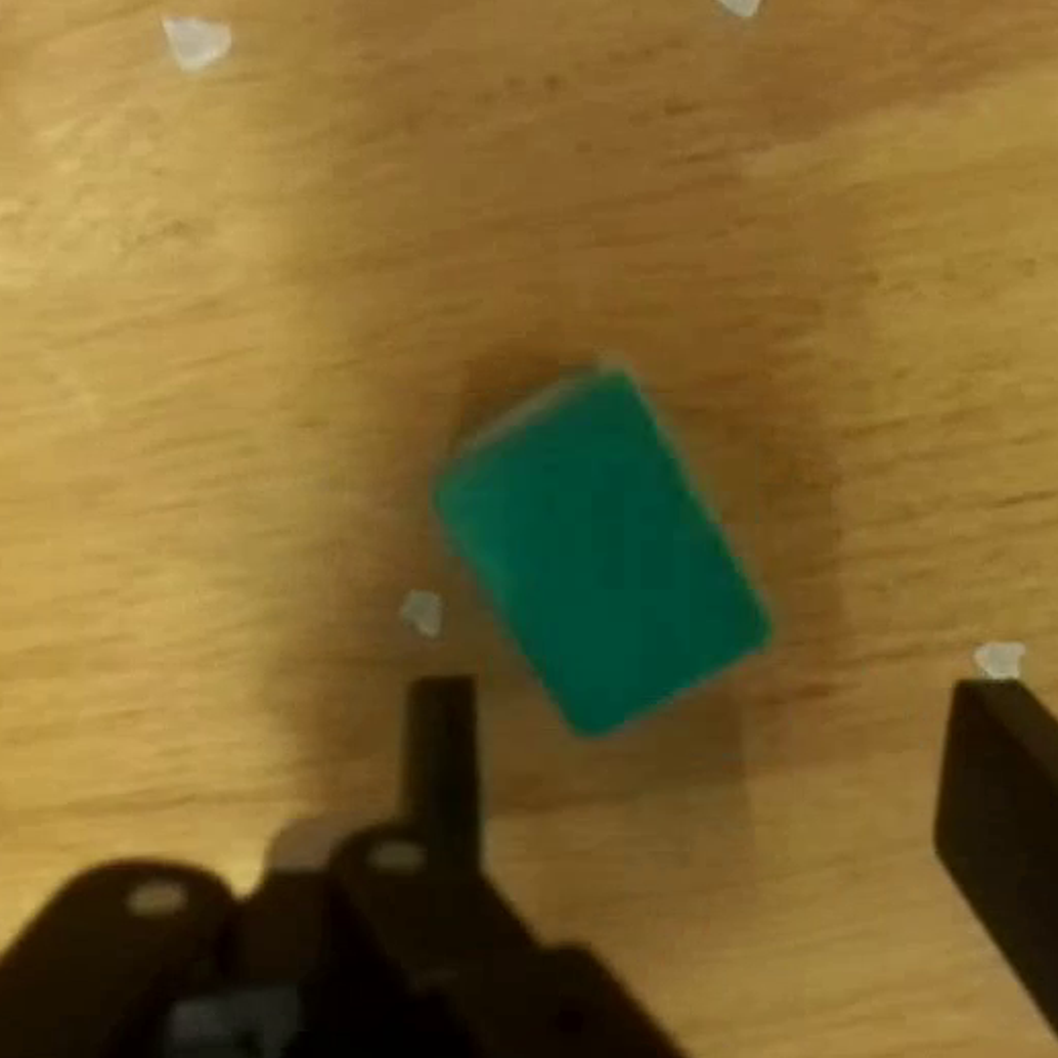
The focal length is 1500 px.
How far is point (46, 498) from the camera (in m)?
0.188
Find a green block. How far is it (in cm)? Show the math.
Location: (565, 498)
Opposite edges: (516, 411), (676, 694)
Size in pixels = sqrt((676 - 516)^2 + (694 - 411)^2) = 325 px
True size ≈ 3.4 cm
Distance = focal length * true size / size in pixels = 1500 * 3.4 / 325 = 15.7 cm
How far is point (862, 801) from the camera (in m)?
0.194
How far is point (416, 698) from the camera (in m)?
0.156
